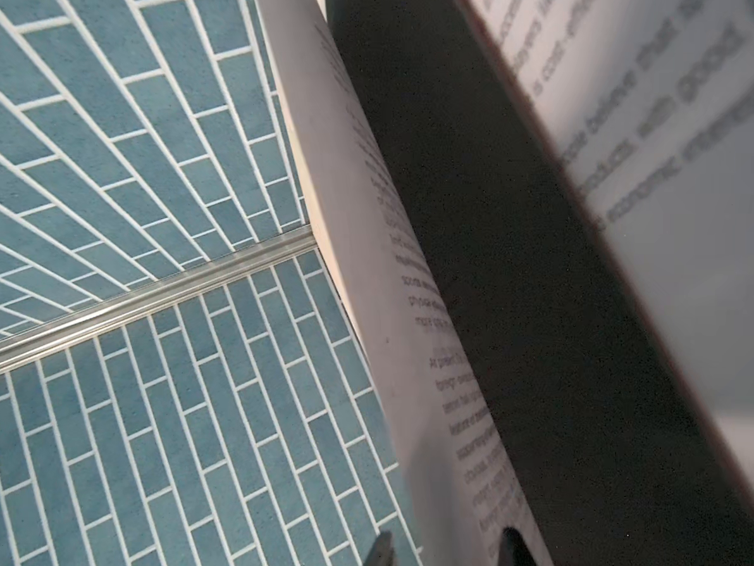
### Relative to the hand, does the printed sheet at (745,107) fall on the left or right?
Right.

